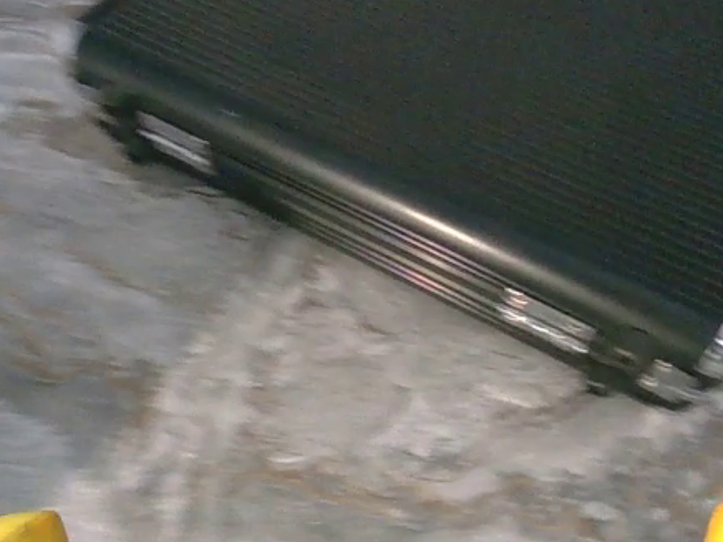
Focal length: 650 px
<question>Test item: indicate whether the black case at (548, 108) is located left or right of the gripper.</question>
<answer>Should be right.</answer>
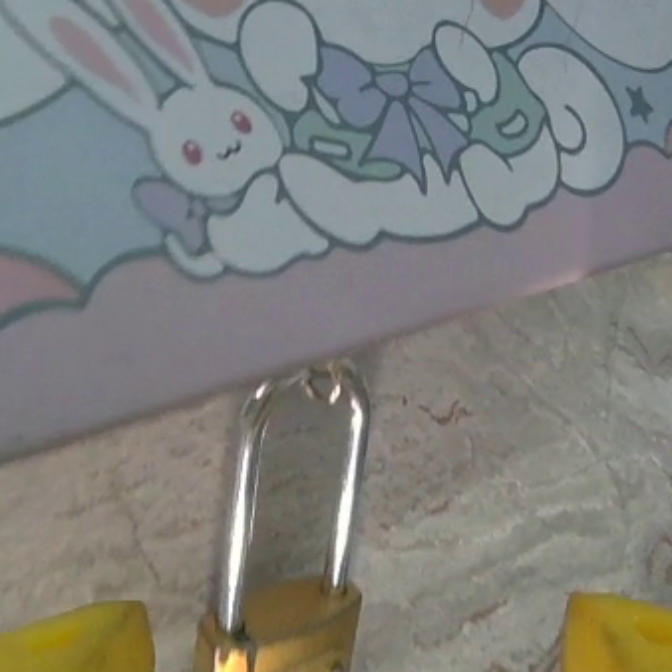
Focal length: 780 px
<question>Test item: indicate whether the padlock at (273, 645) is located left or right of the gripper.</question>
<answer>Should be left.</answer>
